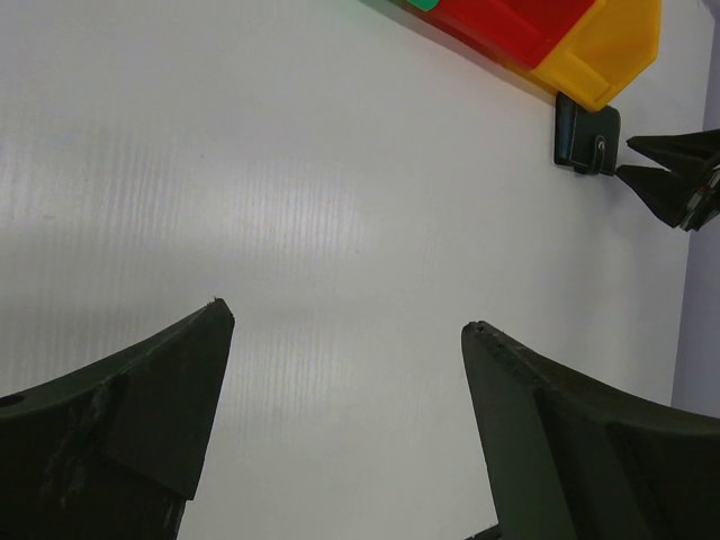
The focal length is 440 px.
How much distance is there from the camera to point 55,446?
0.067 meters

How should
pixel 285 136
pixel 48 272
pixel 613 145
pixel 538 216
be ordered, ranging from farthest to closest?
pixel 613 145 → pixel 538 216 → pixel 285 136 → pixel 48 272

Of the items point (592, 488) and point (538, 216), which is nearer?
point (592, 488)

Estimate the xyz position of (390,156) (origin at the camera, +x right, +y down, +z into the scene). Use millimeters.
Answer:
(21, -87, 324)

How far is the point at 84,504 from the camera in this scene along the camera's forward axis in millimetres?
75

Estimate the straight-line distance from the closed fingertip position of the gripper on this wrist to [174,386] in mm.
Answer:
58

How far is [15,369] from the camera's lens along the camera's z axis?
200 millimetres

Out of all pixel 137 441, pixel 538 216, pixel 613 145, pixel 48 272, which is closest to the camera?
pixel 137 441

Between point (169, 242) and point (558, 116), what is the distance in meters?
0.395

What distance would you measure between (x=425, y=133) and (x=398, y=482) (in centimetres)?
27.9

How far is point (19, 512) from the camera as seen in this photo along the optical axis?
0.205 ft

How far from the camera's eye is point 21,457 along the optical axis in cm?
6.1

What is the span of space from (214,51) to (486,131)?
239mm

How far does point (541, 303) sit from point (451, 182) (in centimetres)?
18.3

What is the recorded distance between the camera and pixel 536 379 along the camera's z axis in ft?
0.300

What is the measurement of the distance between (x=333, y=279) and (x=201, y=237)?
9.2cm

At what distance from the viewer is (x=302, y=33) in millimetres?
273

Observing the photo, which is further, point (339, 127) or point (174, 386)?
point (339, 127)

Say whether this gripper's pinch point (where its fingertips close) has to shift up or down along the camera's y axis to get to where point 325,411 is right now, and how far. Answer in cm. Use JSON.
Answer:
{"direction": "down", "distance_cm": 7.6}

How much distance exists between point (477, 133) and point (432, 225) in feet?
0.315

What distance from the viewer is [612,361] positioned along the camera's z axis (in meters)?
0.577

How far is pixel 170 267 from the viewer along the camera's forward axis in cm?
23.8

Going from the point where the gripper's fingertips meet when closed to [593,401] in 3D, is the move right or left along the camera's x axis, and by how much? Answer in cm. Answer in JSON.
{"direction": "right", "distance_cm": 4.8}

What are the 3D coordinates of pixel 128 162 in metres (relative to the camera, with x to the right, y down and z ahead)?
(-0.119, -0.057, 0.222)

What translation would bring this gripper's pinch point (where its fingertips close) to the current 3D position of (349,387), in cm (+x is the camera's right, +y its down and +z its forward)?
(-0.3, 6.2, 16.8)

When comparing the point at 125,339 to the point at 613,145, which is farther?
the point at 613,145

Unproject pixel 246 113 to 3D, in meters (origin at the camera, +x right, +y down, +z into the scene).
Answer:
(-0.068, -0.095, 0.257)
